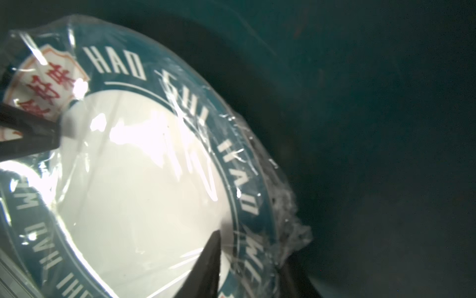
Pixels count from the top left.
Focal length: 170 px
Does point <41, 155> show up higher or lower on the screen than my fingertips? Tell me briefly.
In the image, point <41, 155> appears higher than the fingertips.
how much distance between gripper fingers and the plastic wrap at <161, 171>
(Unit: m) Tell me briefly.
Right now, the plastic wrap at <161, 171> is 0.062 m from the gripper tips.
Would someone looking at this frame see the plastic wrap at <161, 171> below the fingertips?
No.
